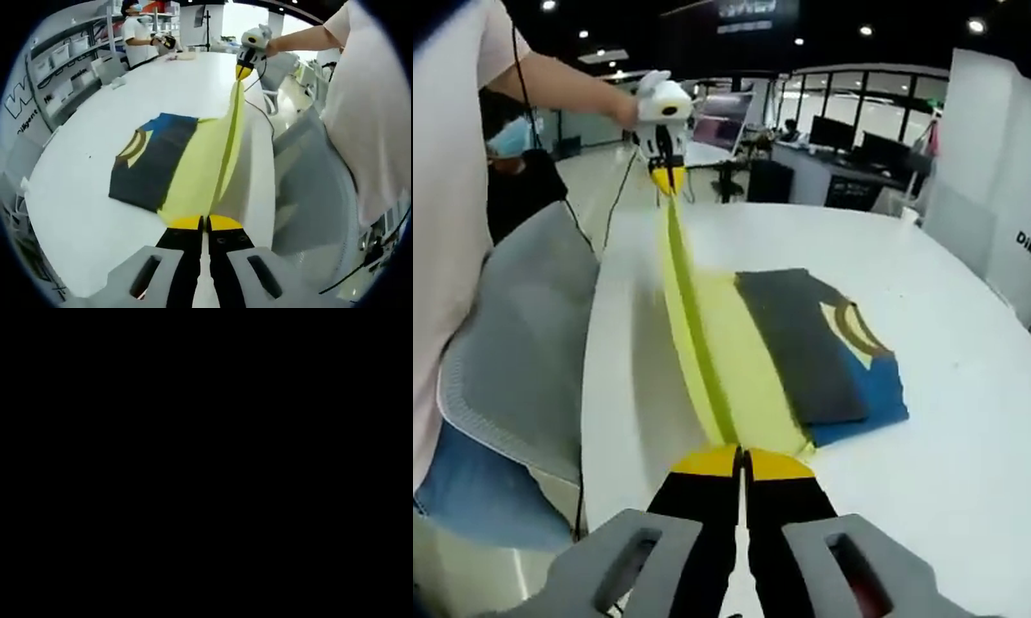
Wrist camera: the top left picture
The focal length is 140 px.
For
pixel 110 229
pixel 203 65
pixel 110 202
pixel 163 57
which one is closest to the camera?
pixel 110 229

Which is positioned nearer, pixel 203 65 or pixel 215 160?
pixel 215 160

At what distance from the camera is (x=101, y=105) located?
58.3cm

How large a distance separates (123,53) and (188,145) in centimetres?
340.1

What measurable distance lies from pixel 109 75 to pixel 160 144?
2088 millimetres

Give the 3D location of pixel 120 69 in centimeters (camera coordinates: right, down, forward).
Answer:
(-141.2, -136.7, 153.8)

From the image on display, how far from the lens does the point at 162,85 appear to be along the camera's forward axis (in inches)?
26.74

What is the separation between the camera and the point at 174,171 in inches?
12.95

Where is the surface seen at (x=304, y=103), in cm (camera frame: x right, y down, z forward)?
(224.6, -117.0, 243.5)

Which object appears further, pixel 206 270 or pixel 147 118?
pixel 147 118

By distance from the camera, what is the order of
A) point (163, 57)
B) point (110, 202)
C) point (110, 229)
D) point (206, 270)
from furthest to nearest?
point (163, 57)
point (110, 202)
point (110, 229)
point (206, 270)

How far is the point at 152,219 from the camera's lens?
10.06 inches

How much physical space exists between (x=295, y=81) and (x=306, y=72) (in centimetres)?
75.5

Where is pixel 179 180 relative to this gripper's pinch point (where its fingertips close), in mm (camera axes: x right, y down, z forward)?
(-64, 13, 192)

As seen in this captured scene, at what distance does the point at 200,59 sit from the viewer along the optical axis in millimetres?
1119

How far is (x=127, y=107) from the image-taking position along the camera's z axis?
21.17 inches

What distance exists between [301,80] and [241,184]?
14.973 feet

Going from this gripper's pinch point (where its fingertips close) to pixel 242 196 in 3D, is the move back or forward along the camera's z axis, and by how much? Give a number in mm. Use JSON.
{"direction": "forward", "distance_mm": 175}

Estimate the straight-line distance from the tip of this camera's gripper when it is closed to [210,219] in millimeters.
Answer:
27

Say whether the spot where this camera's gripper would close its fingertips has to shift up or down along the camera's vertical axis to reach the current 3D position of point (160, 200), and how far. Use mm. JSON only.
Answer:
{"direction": "down", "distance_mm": 52}

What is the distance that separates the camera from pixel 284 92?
105.91 inches

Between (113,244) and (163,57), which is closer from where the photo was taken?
(113,244)

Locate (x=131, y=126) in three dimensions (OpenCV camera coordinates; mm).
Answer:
(-284, -101, 446)

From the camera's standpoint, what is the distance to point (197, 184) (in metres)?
0.315

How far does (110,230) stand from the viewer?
22.1cm

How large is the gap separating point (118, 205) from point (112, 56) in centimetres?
250.2

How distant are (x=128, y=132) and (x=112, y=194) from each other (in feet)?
0.790
